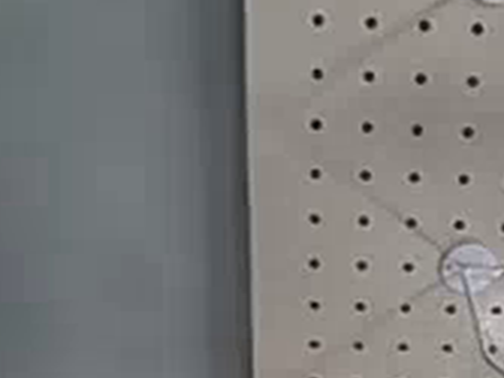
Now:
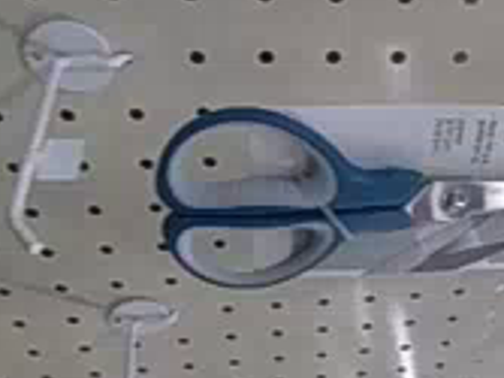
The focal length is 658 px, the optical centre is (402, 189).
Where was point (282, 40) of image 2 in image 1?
out of view
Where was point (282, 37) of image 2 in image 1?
out of view
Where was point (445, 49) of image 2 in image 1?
out of view
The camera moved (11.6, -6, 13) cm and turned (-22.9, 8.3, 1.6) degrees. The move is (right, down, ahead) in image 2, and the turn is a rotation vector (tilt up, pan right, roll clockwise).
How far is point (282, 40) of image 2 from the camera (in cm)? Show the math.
In image 1: out of view, so can't triangulate
Estimated depth ≈ 27.8 cm
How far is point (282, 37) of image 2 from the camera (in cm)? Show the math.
In image 1: out of view, so can't triangulate
Estimated depth ≈ 27.8 cm
